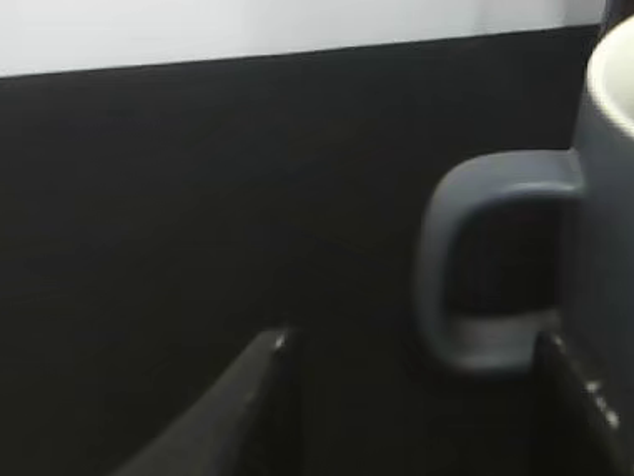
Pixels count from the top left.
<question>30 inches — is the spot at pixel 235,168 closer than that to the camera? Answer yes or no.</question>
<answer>yes</answer>
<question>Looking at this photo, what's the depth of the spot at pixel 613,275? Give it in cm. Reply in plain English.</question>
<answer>The spot at pixel 613,275 has a depth from the camera of 15.3 centimetres.</answer>
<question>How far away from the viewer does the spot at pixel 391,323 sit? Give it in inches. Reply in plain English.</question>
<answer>The z-distance from the camera to the spot at pixel 391,323 is 8.9 inches.</answer>
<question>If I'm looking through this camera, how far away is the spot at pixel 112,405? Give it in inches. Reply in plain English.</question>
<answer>The estimated depth of the spot at pixel 112,405 from the camera is 8.8 inches.</answer>
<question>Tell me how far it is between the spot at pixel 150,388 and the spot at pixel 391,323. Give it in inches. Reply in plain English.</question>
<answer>The distance separating the spot at pixel 150,388 and the spot at pixel 391,323 is roughly 2.6 inches.</answer>
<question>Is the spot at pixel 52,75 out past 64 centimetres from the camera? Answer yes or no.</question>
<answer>no</answer>
